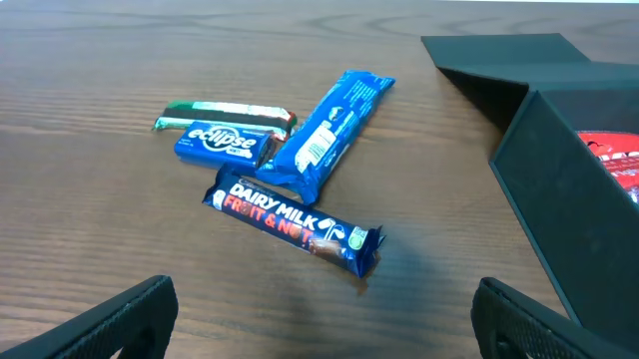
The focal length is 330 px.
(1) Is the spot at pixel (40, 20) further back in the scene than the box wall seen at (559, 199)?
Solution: Yes.
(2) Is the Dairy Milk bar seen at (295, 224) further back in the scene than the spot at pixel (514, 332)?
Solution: Yes.
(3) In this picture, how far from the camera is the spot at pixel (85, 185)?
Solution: 28.1 cm.
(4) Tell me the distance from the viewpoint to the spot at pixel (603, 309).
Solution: 18.5 cm.
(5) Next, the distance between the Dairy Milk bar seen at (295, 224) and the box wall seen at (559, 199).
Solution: 18.1 cm.
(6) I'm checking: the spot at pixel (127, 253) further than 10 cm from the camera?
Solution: Yes.
